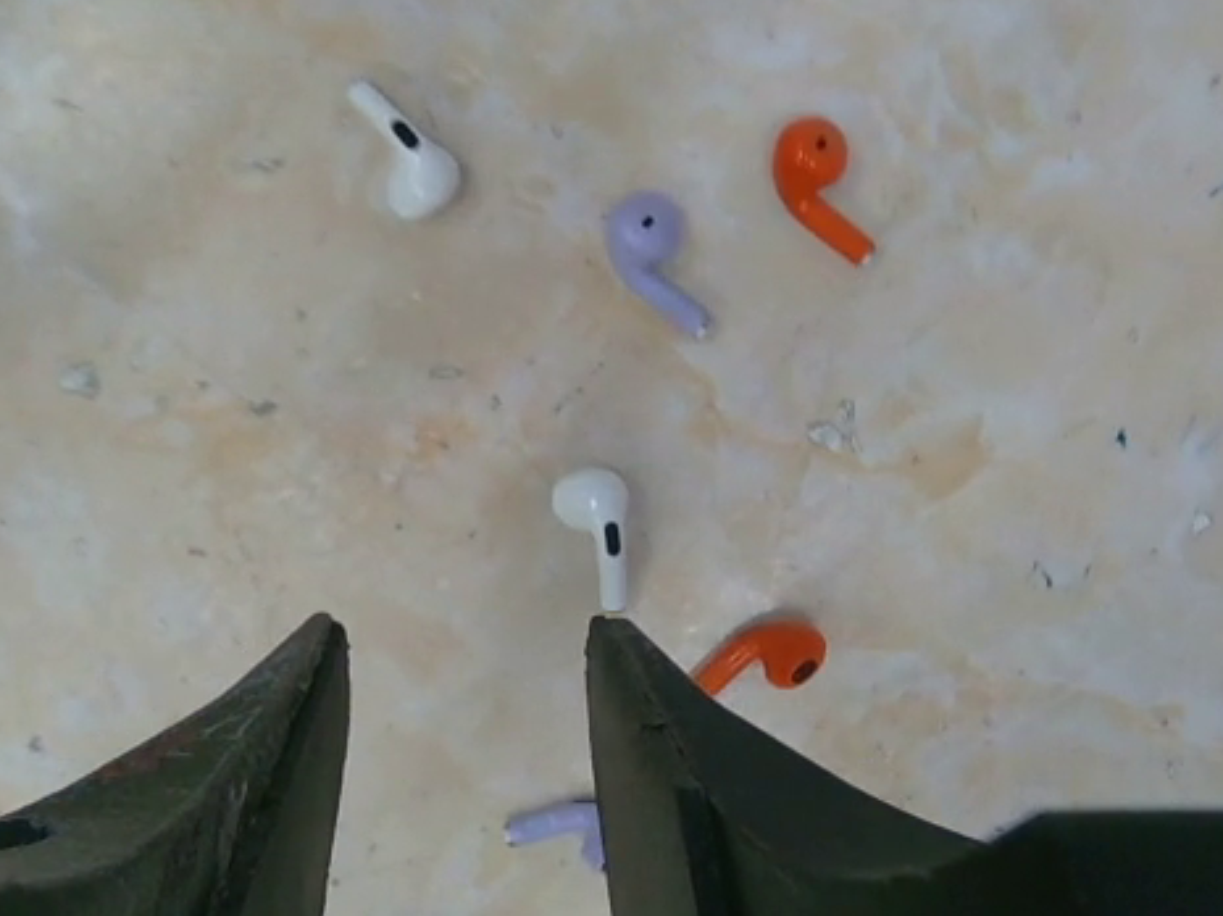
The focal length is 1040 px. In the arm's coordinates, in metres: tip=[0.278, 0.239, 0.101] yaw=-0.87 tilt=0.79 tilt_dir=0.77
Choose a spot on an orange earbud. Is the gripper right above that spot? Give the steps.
Orange earbud: pixel (811, 153)
Going straight down, the gripper lands at: (502, 548)
Error right in the image ≈ 0.062 m
Error up in the image ≈ 0.085 m
Image right, in the arm's axes = (cos(yaw), sin(yaw)) = (cos(-0.87), sin(-0.87)) = (0.645, -0.764)
Image up, in the arm's axes = (-sin(yaw), cos(yaw)) = (0.764, 0.645)
Move = error right × image right + error up × image up = 0.062 × (0.645, -0.764) + 0.085 × (0.764, 0.645) = (0.105, 0.007) m
Target = tip + move = (0.278, 0.239) + (0.105, 0.007) = (0.383, 0.246) m
Distance to move = √(0.105² + 0.007²) = 0.105 m
Lined up (within 0.02 m)? 0.105 ≥ 0.02, so no
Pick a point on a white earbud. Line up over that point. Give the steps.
White earbud: pixel (590, 498)
Going straight down, the gripper lands at: (502, 548)
Error right in the image ≈ 0.019 m
Error up in the image ≈ 0.013 m
Image right, in the arm's axes = (cos(yaw), sin(yaw)) = (cos(-0.87), sin(-0.87)) = (0.645, -0.764)
Image up, in the arm's axes = (-sin(yaw), cos(yaw)) = (0.764, 0.645)
Move = error right × image right + error up × image up = 0.019 × (0.645, -0.764) + 0.013 × (0.764, 0.645) = (0.022, -0.006) m
Target = tip + move = (0.278, 0.239) + (0.022, -0.006) = (0.300, 0.233) m
Distance to move = √(0.022² + (-0.006)²) = 0.023 m
Lined up already (within 0.02 m)? 0.023 ≥ 0.02, so no
